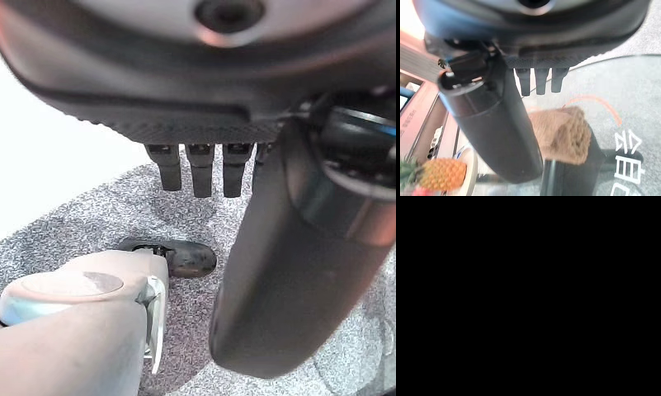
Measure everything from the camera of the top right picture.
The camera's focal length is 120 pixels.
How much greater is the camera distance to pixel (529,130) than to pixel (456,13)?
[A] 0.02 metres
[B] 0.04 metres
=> B
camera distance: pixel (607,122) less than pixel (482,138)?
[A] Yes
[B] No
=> B
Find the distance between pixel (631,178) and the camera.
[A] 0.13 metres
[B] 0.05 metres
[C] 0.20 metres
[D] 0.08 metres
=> A
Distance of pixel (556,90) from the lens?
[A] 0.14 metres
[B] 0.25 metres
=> A
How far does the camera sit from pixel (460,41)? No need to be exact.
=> 0.05 metres
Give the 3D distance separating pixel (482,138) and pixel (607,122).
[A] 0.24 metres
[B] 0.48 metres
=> A
